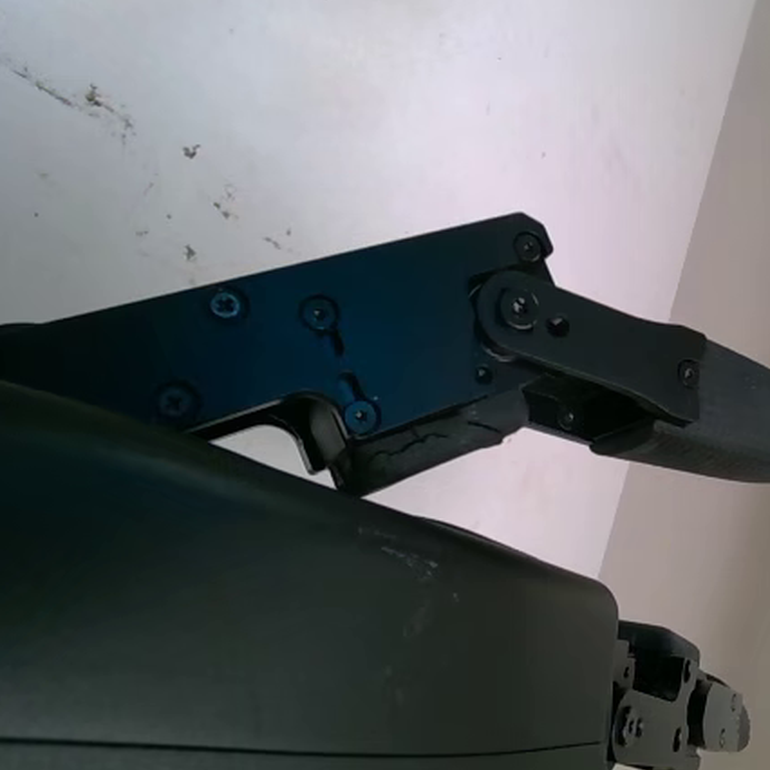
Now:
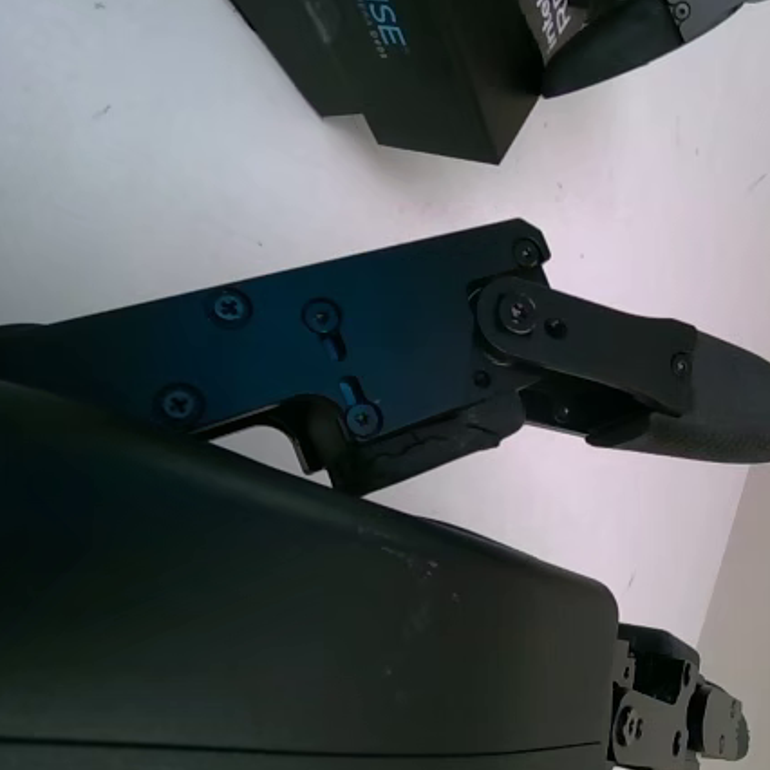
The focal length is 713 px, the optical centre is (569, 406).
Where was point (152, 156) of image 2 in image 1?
out of view
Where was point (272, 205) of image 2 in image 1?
out of view
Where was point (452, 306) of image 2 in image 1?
on the gripper
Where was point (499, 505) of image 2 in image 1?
hidden
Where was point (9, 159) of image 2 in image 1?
out of view
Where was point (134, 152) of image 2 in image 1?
out of view
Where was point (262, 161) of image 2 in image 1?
out of view
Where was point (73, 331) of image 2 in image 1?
on the gripper
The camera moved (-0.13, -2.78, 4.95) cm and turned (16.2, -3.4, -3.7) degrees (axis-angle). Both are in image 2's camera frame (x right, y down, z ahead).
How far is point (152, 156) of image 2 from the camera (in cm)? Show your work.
In image 1: out of view, so can't triangulate
Depth ≈ 17.3 cm
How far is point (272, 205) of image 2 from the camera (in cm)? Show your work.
In image 1: out of view, so can't triangulate
Depth ≈ 20.4 cm
